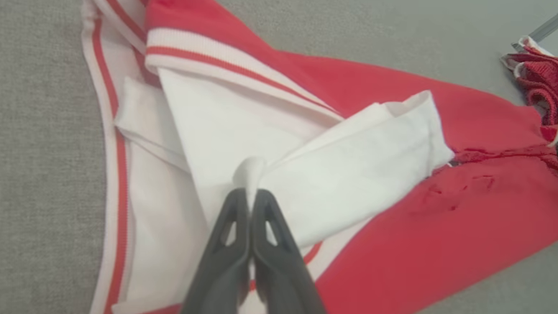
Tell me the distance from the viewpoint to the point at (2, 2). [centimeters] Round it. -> From the viewpoint of this photo, the point at (2, 2) is 15 cm away.
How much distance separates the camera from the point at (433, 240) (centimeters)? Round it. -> Along the camera's viewing axis, the point at (433, 240) is 21 cm out.
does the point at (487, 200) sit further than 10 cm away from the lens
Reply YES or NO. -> YES.
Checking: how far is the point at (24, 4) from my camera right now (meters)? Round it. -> Along the camera's viewing axis, the point at (24, 4) is 0.16 m out.
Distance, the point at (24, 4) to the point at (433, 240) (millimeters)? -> The segment joining the point at (24, 4) and the point at (433, 240) has a length of 246 mm.
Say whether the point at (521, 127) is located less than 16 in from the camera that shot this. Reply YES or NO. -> YES.
